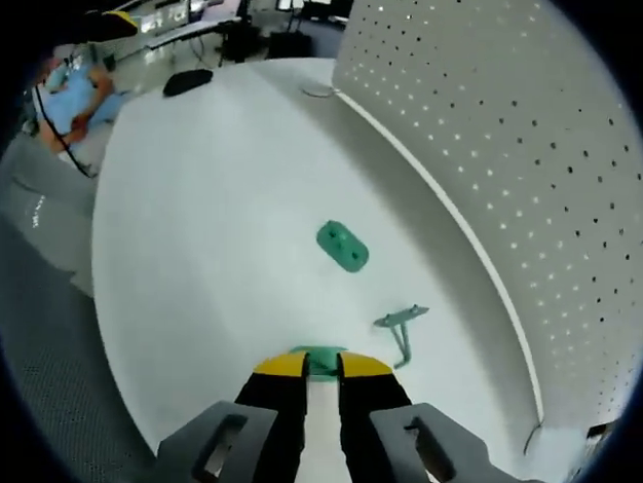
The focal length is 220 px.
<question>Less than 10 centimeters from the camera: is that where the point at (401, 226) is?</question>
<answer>Nope.</answer>
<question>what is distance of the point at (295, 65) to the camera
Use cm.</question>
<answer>37.6 centimeters.</answer>
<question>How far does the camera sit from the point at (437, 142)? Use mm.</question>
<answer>208 millimeters.</answer>
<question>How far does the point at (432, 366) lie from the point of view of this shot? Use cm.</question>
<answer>14.3 centimeters.</answer>
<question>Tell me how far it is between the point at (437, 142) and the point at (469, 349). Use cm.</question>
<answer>22.6 centimeters.</answer>
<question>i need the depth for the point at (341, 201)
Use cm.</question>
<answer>20.0 centimeters.</answer>
